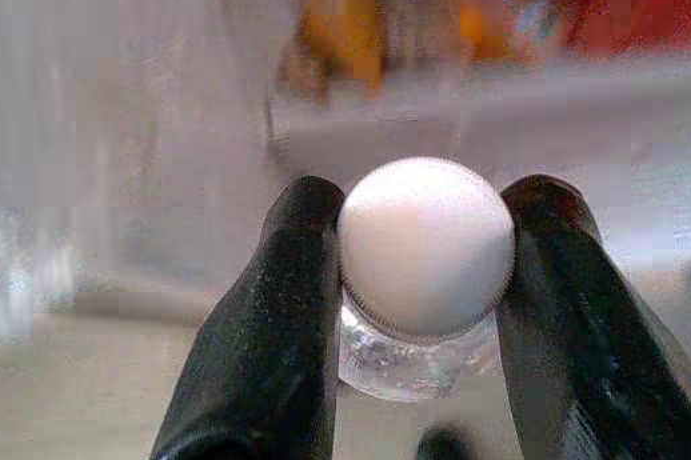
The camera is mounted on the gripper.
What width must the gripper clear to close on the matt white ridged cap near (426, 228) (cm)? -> Just about 2.7cm.
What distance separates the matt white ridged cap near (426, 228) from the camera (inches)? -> Depth: 3.3in.
